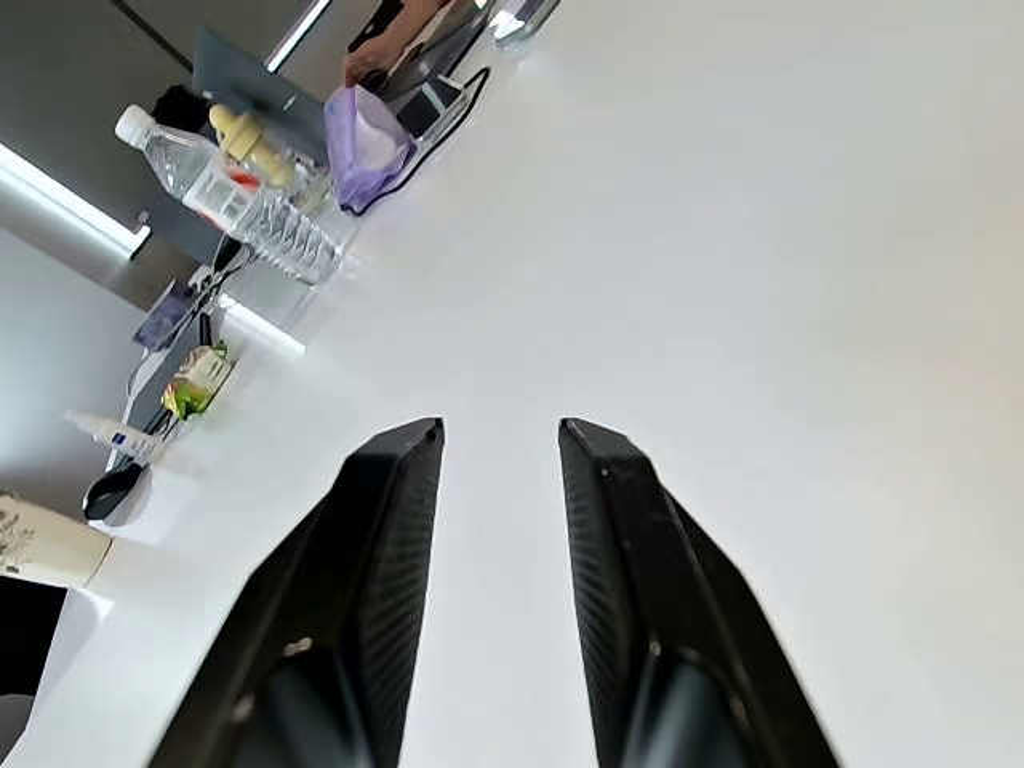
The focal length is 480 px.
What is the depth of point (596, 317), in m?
0.24
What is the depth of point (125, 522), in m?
0.62
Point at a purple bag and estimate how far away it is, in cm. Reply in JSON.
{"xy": [365, 144], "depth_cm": 58.1}
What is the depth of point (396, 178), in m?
0.59
